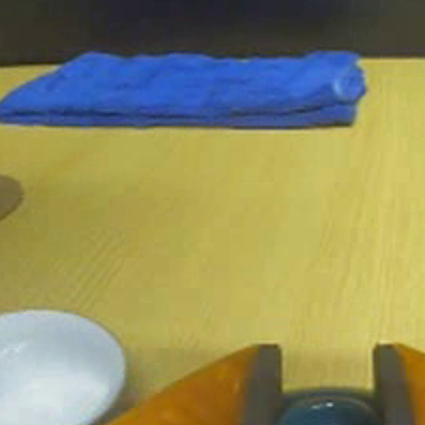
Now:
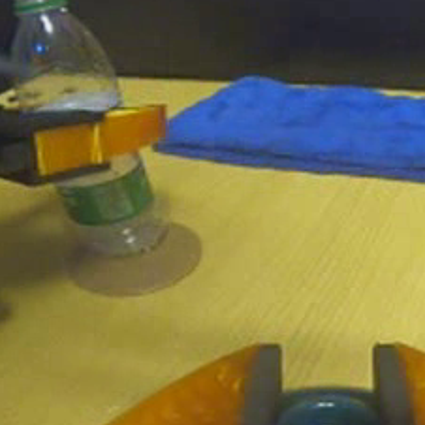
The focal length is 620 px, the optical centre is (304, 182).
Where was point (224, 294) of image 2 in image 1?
[42, 228]
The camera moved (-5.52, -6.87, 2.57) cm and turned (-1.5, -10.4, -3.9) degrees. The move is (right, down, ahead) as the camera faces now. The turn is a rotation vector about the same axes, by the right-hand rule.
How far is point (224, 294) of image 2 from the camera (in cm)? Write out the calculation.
In image 1: (42, 228)
Lens distortion: too large to triangulate
Depth ≈ 40.3 cm
